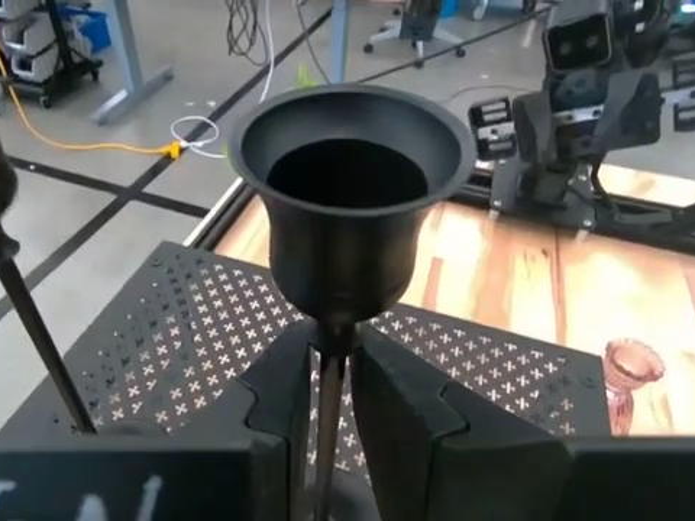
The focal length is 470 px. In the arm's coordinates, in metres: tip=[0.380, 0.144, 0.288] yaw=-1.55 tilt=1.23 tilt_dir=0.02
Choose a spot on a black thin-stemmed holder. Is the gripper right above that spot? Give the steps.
Black thin-stemmed holder: pixel (351, 159)
Spot straight below the gripper: below the picture
Error right in the picture ≈ 0.002 m
Error up in the picture ≈ 0.010 m
Picture right, in the arm's axes = (cos(yaw), sin(yaw)) = (cos(-1.55), sin(-1.55)) = (0.021, -1.000)
Picture up, in the arm's axes = (-sin(yaw), cos(yaw)) = (1.000, 0.021)
Move = error right * picture right + error up * picture up = 0.002 * (0.021, -1.000) + 0.010 * (1.000, 0.021) = (0.010, -0.002) m
Target = tip + move = (0.380, 0.144) + (0.010, -0.002) = (0.390, 0.142) m
Length of the move = sqrt(0.010^2 + (-0.002)^2) = 0.010 m
Lined up (within 0.02 m)? 0.010 < 0.02, so yes
